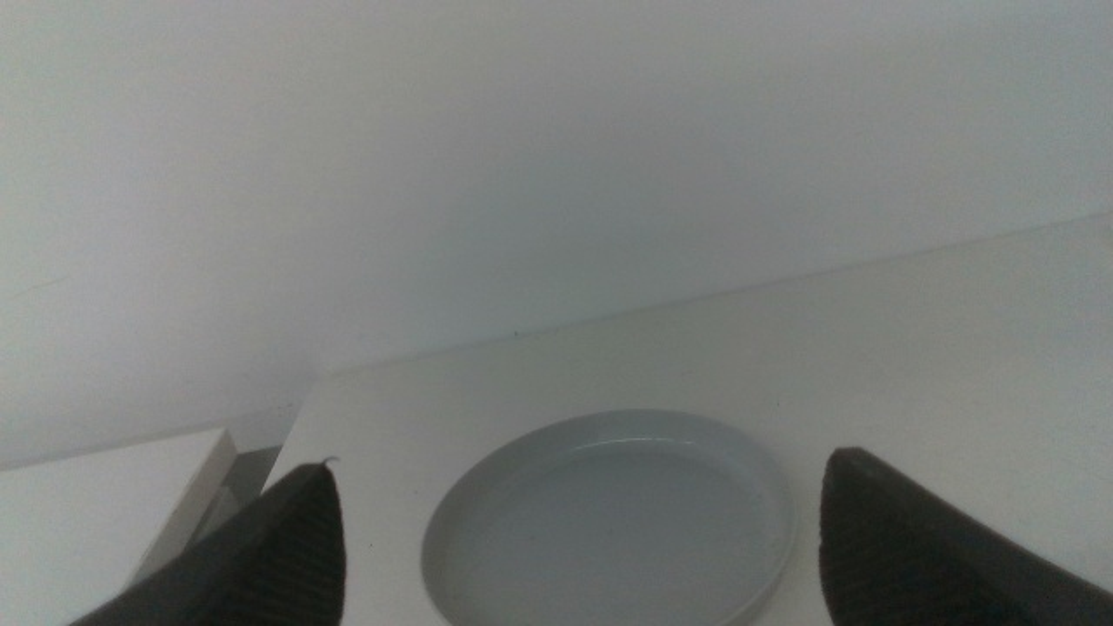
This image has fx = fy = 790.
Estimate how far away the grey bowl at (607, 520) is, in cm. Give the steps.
Actual span: about 19.0 cm
Edges: (432, 518), (795, 518)
Apparent span = 795 - 432 = 363 px
Distance = focal length * actual span / apparent span = 790 * 19.0 / 363 = 41.3 cm
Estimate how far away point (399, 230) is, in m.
0.616
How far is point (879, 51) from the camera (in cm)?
58.6
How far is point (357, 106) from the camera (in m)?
0.576
